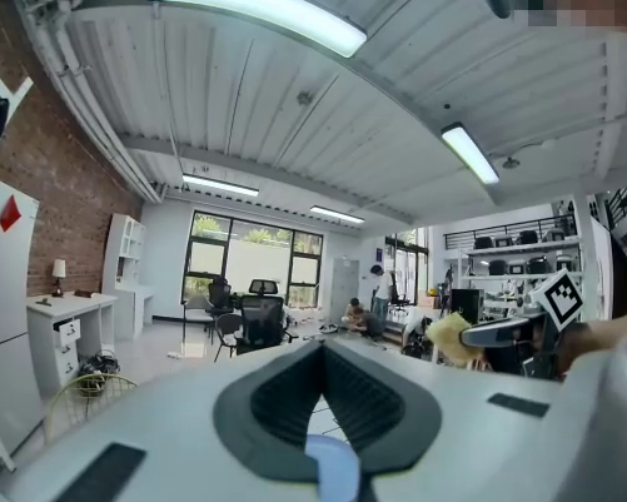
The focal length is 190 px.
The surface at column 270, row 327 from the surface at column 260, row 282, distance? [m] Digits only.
0.55
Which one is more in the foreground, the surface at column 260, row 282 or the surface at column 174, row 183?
surface at column 260, row 282
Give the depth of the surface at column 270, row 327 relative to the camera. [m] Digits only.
2.12
